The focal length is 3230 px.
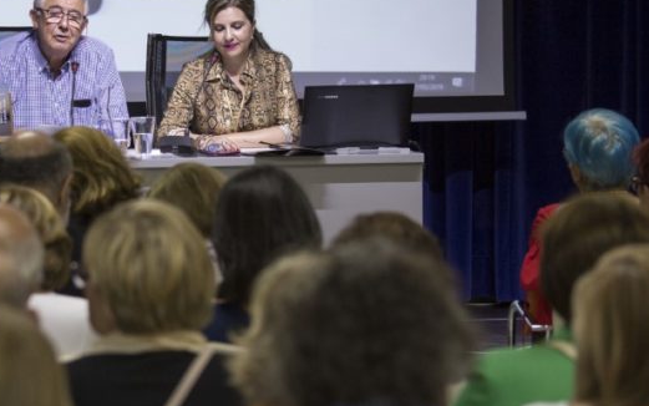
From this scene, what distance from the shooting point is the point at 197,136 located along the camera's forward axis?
12363 millimetres

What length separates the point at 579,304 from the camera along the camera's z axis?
4328 millimetres

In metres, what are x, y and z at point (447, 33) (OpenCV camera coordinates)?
(0.58, -0.81, 15.38)

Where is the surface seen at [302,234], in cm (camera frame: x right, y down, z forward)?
(-4, 6, 645)

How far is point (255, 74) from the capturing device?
12.6 m

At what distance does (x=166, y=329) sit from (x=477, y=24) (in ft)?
33.9

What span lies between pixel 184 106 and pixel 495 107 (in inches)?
134

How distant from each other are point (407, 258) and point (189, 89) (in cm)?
861

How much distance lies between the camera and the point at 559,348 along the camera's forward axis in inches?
202

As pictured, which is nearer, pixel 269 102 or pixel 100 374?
pixel 100 374

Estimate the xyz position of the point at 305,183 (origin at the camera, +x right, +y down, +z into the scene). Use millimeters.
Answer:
(-68, -70, 11699)

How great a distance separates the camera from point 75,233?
815 centimetres

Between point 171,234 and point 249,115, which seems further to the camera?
point 249,115

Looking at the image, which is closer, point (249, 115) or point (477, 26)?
point (249, 115)

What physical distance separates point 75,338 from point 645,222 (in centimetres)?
128

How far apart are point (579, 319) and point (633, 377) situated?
0.35ft

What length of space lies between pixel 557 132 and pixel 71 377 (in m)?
12.0

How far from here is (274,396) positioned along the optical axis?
3.86 meters

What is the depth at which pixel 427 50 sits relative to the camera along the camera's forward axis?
15.4 m

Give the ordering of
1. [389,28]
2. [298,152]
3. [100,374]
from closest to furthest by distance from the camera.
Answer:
1. [100,374]
2. [298,152]
3. [389,28]

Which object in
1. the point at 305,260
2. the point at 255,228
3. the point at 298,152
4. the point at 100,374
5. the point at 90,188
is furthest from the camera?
the point at 298,152

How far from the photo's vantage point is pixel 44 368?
3371 mm

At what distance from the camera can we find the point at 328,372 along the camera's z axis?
3.71 meters
